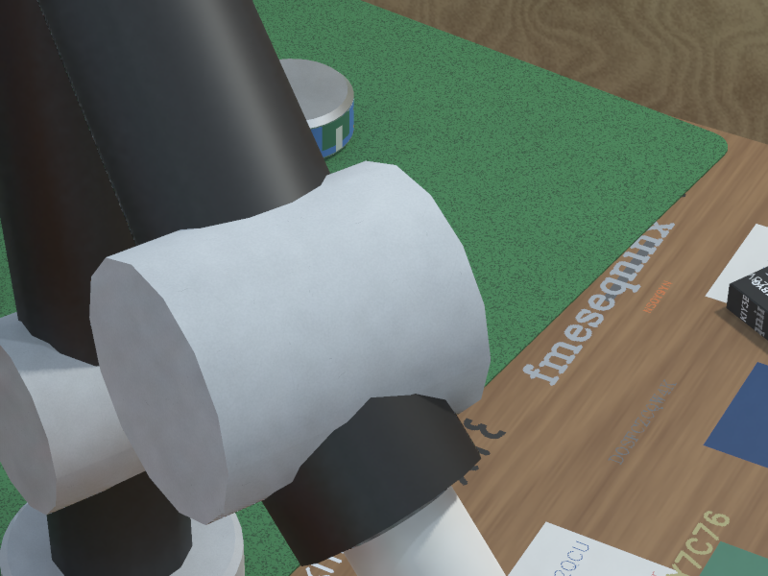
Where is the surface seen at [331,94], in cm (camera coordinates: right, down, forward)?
(-3.5, -13.0, 152.4)

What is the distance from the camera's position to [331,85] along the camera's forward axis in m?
1.53

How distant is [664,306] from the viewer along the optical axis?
140.6cm

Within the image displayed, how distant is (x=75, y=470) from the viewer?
1.07 metres

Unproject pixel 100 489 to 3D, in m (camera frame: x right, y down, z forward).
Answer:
(-0.138, 0.097, 1.103)

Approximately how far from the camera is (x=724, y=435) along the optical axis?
1.31 meters

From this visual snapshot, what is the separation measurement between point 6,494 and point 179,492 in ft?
1.65

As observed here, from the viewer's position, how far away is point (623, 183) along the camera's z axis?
1.51 metres

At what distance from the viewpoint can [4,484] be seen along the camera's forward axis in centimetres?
127.5

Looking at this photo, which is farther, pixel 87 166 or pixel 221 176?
pixel 87 166

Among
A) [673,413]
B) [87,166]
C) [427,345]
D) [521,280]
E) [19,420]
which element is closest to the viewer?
[427,345]

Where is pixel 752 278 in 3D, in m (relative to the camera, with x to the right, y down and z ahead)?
(0.226, -0.006, 1.395)

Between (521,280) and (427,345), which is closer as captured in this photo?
(427,345)

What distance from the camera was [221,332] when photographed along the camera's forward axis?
0.73 m

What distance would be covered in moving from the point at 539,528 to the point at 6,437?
30.8cm

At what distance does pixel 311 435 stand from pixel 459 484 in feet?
1.75

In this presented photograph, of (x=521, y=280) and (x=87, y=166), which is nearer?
(x=87, y=166)

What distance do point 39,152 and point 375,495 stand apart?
321 mm

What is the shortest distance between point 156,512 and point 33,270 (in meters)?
0.15

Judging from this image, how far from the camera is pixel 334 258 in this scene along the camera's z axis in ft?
2.49

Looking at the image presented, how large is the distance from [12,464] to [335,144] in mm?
462

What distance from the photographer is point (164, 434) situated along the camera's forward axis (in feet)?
2.56

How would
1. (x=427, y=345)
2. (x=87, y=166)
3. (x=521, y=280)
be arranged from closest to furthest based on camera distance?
(x=427, y=345) < (x=87, y=166) < (x=521, y=280)
